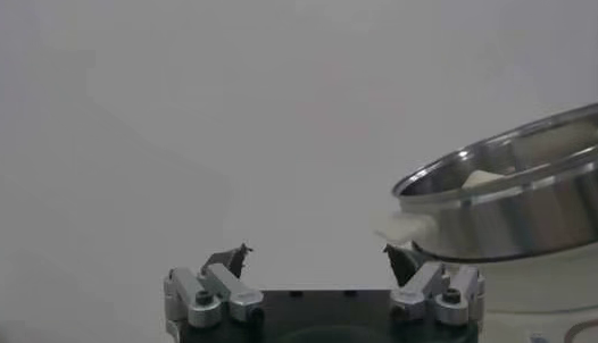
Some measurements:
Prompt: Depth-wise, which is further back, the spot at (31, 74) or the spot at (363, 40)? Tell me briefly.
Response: Looks like the spot at (363, 40).

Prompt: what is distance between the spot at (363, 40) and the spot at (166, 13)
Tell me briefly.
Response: It comes to 35.8cm.

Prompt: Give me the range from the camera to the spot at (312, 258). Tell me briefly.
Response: I'd estimate 67.6cm.

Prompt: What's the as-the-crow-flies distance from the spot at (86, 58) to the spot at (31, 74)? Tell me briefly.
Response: ~8.6cm

